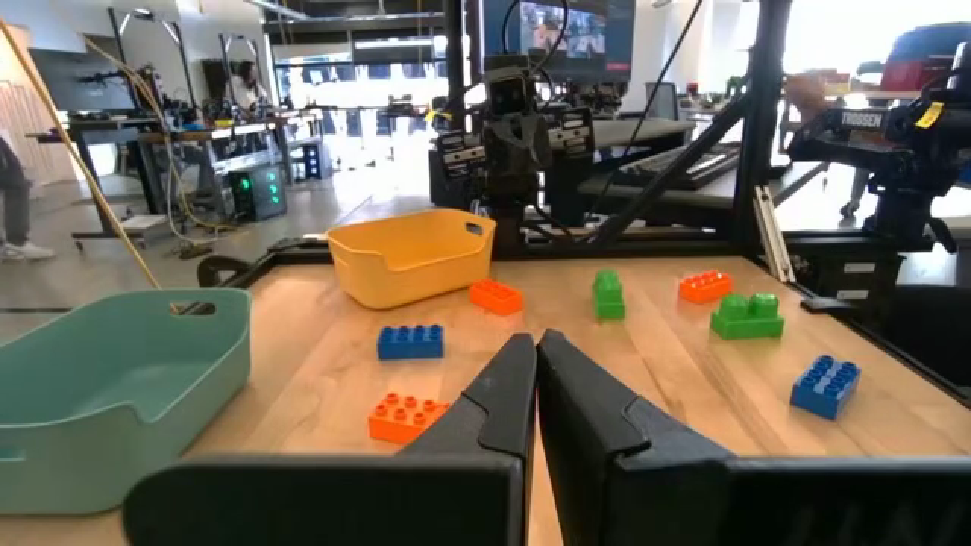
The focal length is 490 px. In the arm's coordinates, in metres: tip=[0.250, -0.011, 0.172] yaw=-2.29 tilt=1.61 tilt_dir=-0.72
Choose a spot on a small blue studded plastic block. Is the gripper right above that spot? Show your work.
Small blue studded plastic block: pixel (824, 387)
Going straight down, the gripper lands: below the picture
Gap right in the picture ≈ 0.242 m
Gap up in the picture ≈ 0.236 m
Picture right, in the arm's axes = (cos(yaw), sin(yaw)) = (cos(-2.29), sin(-2.29)) = (-0.659, -0.752)
Picture up, in the arm's axes = (-sin(yaw), cos(yaw)) = (0.752, -0.659)
Move = gap right × picture right + gap up × picture up = 0.242 × (-0.659, -0.752) + 0.236 × (0.752, -0.659) = (0.018, -0.338) m
Goal = tip + move = (0.250, -0.011) + (0.018, -0.338) = (0.268, -0.349) m
Length of the move = √(0.018² + (-0.338)²) = 0.338 m
Lined up (within 0.02 m)? 0.338 ≥ 0.02, so no
